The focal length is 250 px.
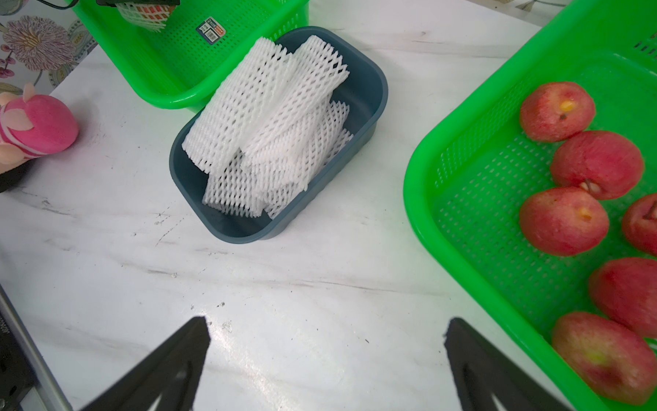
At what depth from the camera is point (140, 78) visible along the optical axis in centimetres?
27.2

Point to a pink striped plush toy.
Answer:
(32,130)

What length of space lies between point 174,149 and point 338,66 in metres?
0.199

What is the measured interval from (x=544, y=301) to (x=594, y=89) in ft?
0.787

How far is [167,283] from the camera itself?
0.311 meters

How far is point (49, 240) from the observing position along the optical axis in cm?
35.3

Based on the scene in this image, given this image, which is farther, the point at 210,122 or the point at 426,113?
the point at 426,113

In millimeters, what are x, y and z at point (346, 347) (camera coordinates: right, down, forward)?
(19, 139, 265)

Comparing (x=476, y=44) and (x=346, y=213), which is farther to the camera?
(x=476, y=44)

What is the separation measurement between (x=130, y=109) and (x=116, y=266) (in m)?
0.237

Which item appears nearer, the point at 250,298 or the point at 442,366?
the point at 442,366

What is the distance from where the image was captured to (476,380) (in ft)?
0.278

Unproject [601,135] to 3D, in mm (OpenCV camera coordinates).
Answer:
(247, -59, 223)

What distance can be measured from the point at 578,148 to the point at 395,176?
16.8cm

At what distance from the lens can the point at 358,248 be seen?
28.8 centimetres

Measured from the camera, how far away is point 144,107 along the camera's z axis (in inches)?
15.44

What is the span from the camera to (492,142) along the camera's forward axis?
0.282m

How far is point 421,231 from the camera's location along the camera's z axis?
0.190m
